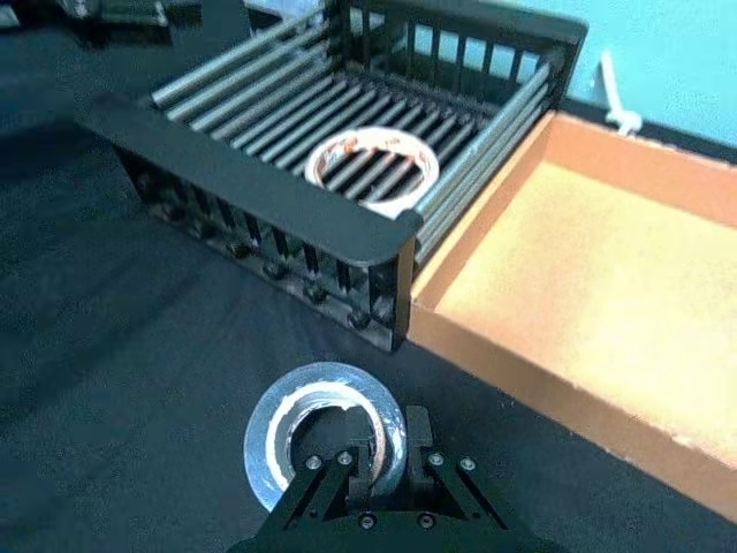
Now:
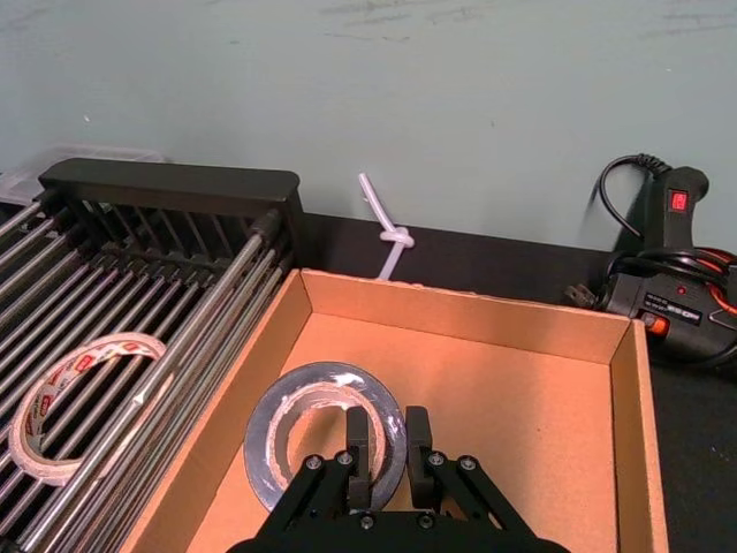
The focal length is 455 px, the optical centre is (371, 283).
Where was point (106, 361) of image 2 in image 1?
[365, 150]
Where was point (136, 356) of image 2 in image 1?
[390, 153]
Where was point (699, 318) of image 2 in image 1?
out of view
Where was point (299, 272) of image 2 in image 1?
[554, 116]
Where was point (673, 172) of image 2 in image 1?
out of view
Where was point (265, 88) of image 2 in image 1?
out of view
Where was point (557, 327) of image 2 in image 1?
out of view
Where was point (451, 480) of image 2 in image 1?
on the gripper
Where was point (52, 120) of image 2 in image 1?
out of view
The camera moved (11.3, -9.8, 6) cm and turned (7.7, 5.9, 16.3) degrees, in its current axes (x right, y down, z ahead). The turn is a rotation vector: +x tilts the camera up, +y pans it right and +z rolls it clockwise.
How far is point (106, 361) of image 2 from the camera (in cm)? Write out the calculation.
Same point in image 1: (365, 150)
Lens distortion: small
Without the rotation = (365, 150) rotated by (-7.7, -5.9, -16.3) degrees = (291, 226)
Parallax in x = 291 − 106 = 185 px
Pixels from centre = 291 − 371 = -80 px
Depth = (focal length × move right − pixels from centre × move ahead) / parallax = (455 × 11.3 − (-80) × 6) / 185 = (5141.5 − (-480)) / 185 = 5621.5 / 185 = 30.4 cm
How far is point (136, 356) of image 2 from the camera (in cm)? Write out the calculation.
Same point in image 1: (390, 153)
Lens distortion: small
Without the rotation = (390, 153) rotated by (-7.7, -5.9, -16.3) degrees = (316, 222)
Parallax in x = 316 − 136 = 180 px
Pixels from centre = 316 − 371 = -55 px
Depth = (focal length × move right − pixels from centre × move ahead) / parallax = (455 × 11.3 − (-55) × 6) / 180 = (5141.5 − (-330)) / 180 = 5471.5 / 180 = 30.4 cm
